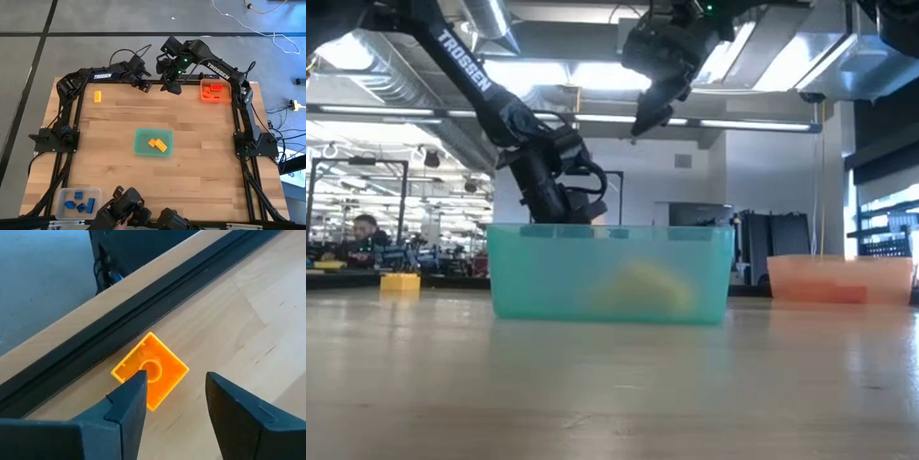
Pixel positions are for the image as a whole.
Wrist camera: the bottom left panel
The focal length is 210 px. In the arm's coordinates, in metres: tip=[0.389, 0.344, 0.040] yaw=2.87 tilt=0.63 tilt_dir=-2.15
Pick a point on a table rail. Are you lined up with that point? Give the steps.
Table rail: pixel (140, 311)
Going straight down, the gripper lands at: (166, 384)
Gap right in the image ≈ -0.016 m
Gap up in the image ≈ 0.044 m
Image right, in the arm's axes = (cos(yaw), sin(yaw)) = (cos(2.87), sin(2.87)) = (-0.963, 0.268)
Image up, in the arm's axes = (-sin(yaw), cos(yaw)) = (-0.268, -0.963)
Move = gap right × image right + gap up × image up = -0.016 × (-0.963, 0.268) + 0.044 × (-0.268, -0.963) = (0.004, -0.047) m
Goal = tip + move = (0.389, 0.344) + (0.004, -0.047) = (0.393, 0.297) m
Length of the move = √(0.004² + (-0.047)²) = 0.047 m
Lined up (within 0.02 m)? 0.047 ≥ 0.02, so no
